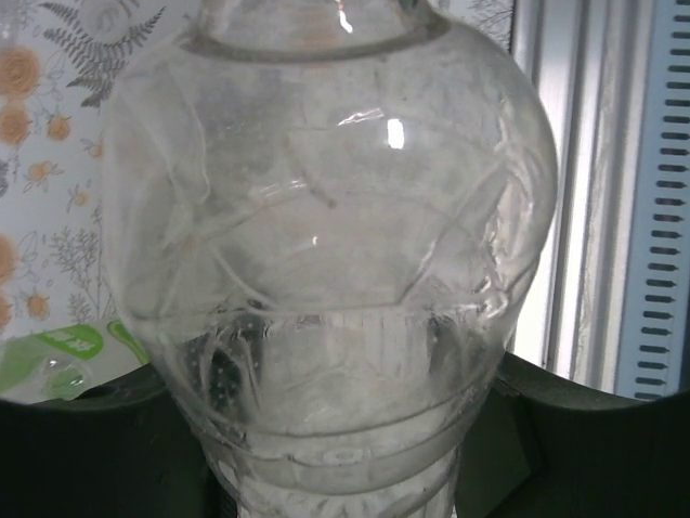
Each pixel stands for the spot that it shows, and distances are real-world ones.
<question>What's the length of the vector from the point at column 31, row 70 to the point at column 572, row 47?</question>
<answer>My estimate is 40.2 centimeters.</answer>
<question>how far away is the point at column 485, row 305 from the camera in this shot</question>
<answer>Looks like 31.3 centimeters.</answer>
<question>Figure out whether the point at column 532, row 86 or the point at column 496, row 423 is nearer the camera.</question>
<answer>It looks like the point at column 496, row 423 is nearer.</answer>
<question>Find out if the point at column 31, row 70 is farther than 20 centimeters from the camera</question>
<answer>Yes</answer>
<question>How far off is the point at column 387, row 126 from whoever took this picture?</question>
<answer>32.4 centimeters.</answer>
<question>Any idea how far the point at column 387, row 126 is from the point at column 532, row 86?</question>
<answer>The distance is about 10.4 centimeters.</answer>
<question>I need to know if the point at column 562, row 139 is closer than 10 centimeters to the camera.</question>
<answer>No</answer>
